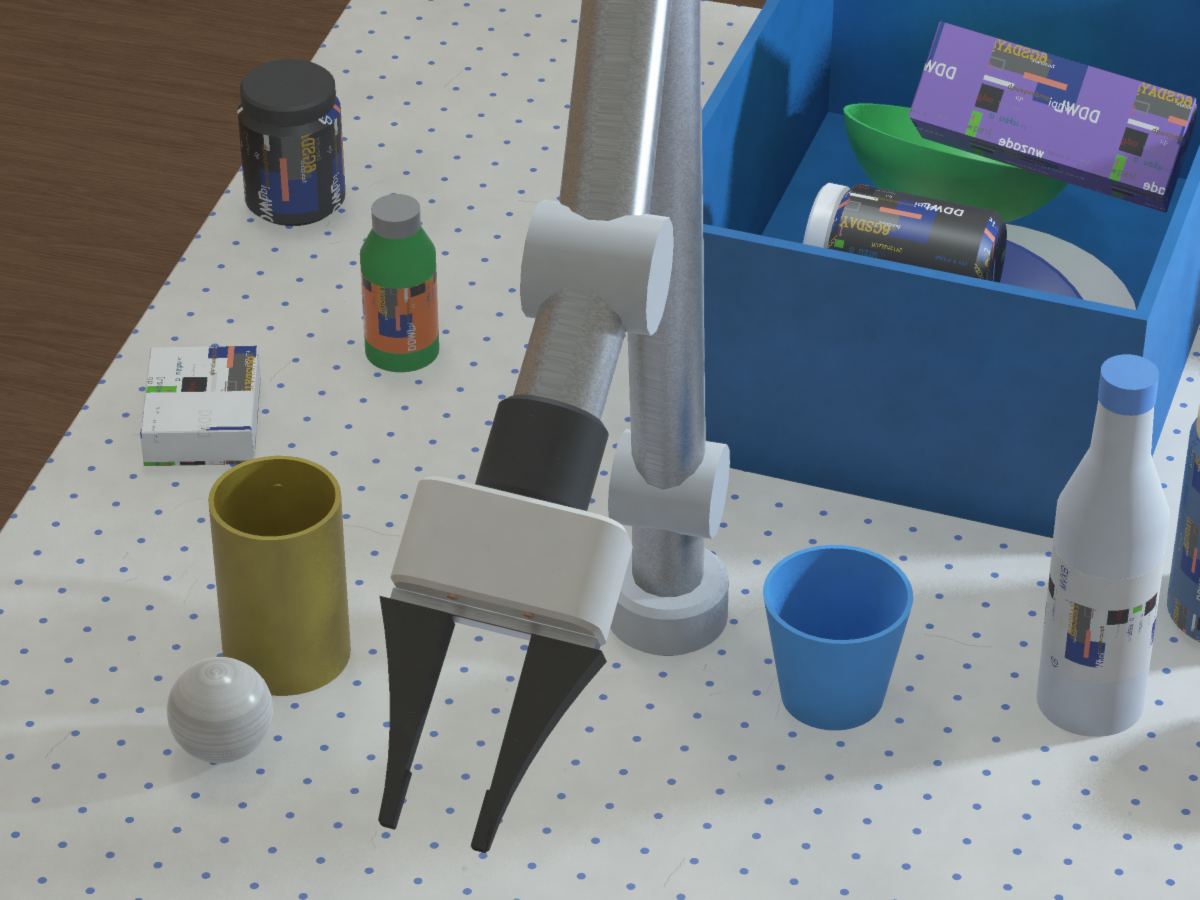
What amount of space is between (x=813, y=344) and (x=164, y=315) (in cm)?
45.1

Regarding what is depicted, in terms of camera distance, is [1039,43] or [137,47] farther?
[137,47]

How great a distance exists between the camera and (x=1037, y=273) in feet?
7.026

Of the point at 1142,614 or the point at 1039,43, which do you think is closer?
the point at 1142,614

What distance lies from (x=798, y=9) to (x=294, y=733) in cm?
62.9

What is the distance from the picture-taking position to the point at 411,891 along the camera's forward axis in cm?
179.9

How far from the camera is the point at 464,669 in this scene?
6.343ft

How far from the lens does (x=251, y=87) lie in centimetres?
223.0

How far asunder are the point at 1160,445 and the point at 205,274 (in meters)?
0.626

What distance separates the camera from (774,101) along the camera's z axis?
7.265 ft

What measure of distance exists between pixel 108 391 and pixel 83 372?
1.142 m

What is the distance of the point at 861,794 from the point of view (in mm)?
1855

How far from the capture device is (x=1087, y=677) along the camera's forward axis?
73.38 inches

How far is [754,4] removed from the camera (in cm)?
377.8

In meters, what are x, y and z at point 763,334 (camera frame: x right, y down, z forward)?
(0.096, -0.068, 2.003)

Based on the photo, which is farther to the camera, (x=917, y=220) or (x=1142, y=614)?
(x=917, y=220)

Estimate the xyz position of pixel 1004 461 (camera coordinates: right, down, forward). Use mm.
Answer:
(236, 7, 2000)
